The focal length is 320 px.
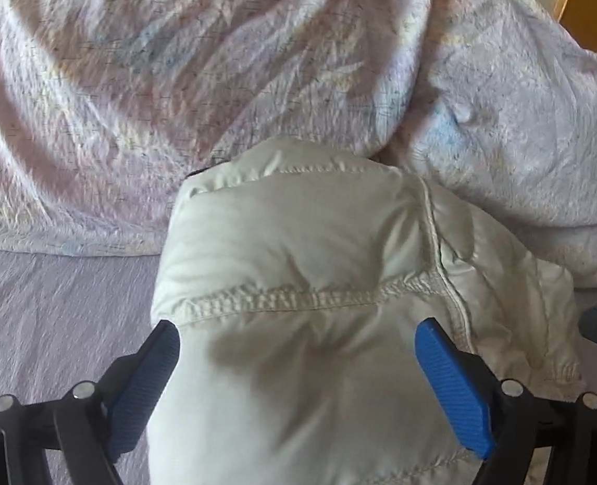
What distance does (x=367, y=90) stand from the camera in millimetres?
242

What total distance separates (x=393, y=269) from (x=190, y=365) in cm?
11.2

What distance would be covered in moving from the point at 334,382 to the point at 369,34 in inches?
10.00

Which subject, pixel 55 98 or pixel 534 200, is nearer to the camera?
pixel 55 98

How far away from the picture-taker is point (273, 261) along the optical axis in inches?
5.97

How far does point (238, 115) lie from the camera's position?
0.730 feet

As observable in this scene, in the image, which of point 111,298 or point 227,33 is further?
point 111,298

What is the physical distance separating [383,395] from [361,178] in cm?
12.1

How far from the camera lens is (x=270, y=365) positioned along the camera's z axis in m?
0.128

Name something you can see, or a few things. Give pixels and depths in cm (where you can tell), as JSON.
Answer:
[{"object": "crumpled pale patterned duvet", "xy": [170, 82], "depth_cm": 20.0}, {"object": "cream quilted puffer jacket", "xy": [300, 238], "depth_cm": 15.8}, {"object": "lilac bed sheet", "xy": [14, 316]}]

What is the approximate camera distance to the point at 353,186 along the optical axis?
180 mm

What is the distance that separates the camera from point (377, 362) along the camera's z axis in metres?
0.137

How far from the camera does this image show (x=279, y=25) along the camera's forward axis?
0.658ft

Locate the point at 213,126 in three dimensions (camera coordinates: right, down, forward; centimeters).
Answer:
(-6.2, -8.5, 21.8)

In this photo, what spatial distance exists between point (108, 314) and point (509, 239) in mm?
319

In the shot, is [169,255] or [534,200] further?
[534,200]

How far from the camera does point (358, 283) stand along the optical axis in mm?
156

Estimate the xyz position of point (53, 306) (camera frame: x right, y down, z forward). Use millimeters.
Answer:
(-216, 57, 218)
